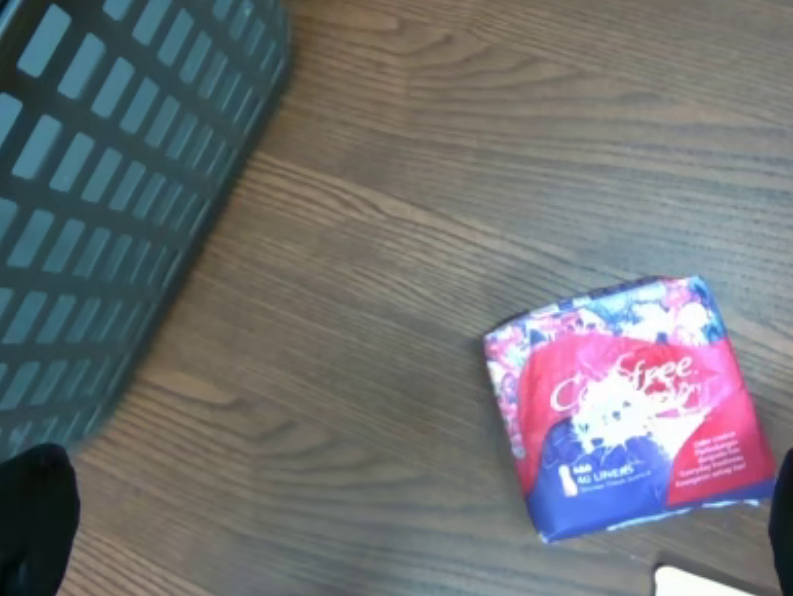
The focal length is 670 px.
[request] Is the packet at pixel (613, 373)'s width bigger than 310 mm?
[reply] no
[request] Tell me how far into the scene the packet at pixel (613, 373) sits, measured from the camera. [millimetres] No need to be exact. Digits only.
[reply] 357
